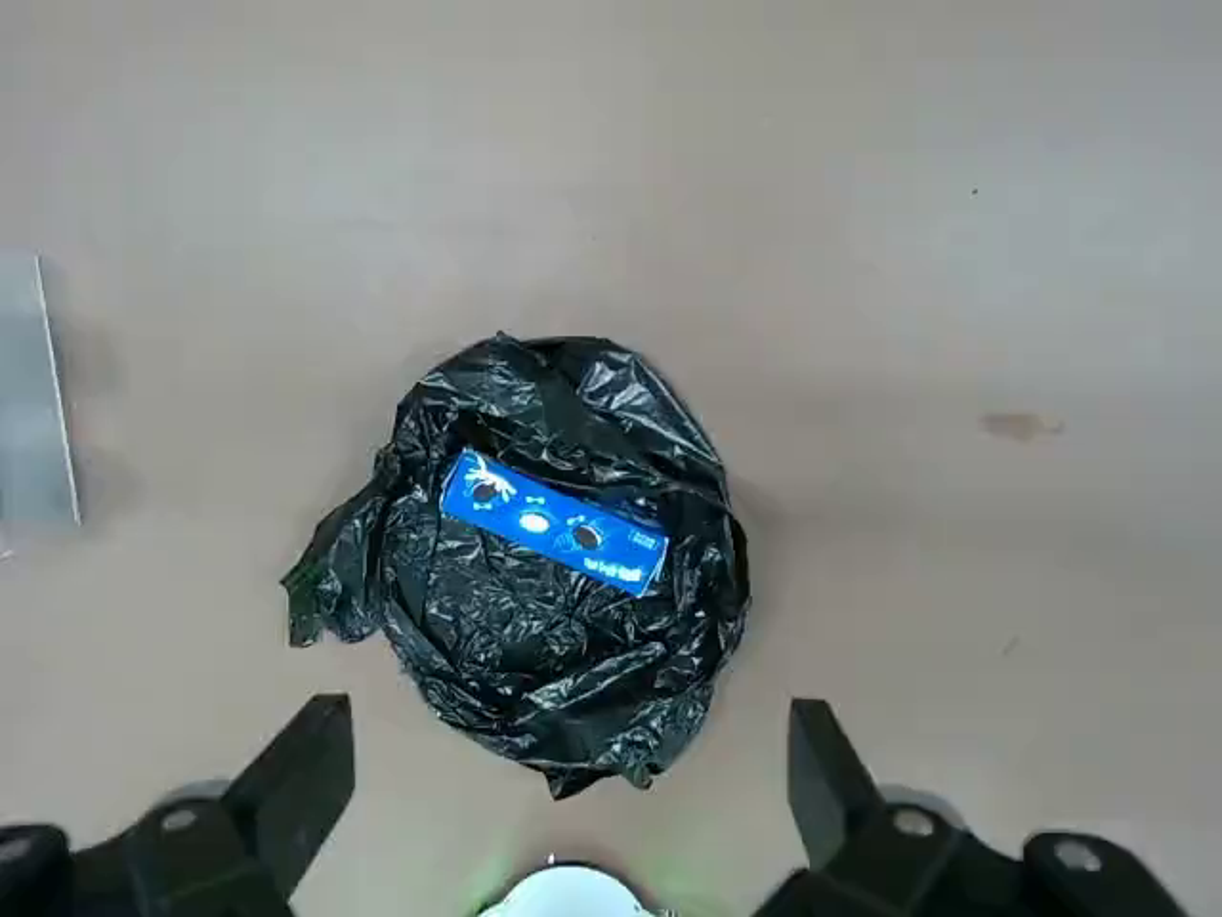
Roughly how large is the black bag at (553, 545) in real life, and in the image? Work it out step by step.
Actual span: about 35.5 cm
Opposite edges: (451, 723), (654, 373)
Apparent span = sqrt((654 - 451)^2 + (723 - 373)^2) = 405 px
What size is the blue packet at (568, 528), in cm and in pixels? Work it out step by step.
Actual span: about 17.9 cm
Opposite edges: (449, 477), (659, 568)
Apparent span = sqrt((659 - 449)^2 + (568 - 477)^2) = 229 px
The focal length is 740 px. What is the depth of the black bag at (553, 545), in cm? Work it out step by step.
Depth = focal length * actual span / apparent span = 740 * 35.5 / 405 = 64.9 cm
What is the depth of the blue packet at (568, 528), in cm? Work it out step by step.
Depth = focal length * actual span / apparent span = 740 * 17.9 / 229 = 57.8 cm
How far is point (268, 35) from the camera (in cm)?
55.6
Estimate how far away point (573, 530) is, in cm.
58.0
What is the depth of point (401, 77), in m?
0.561
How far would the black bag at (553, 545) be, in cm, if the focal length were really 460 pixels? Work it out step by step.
Depth = focal length * actual span / apparent span = 460 * 35.5 / 405 = 40.3 cm
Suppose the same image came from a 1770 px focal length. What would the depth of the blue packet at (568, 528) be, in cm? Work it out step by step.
Depth = focal length * actual span / apparent span = 1770 * 17.9 / 229 = 138.4 cm
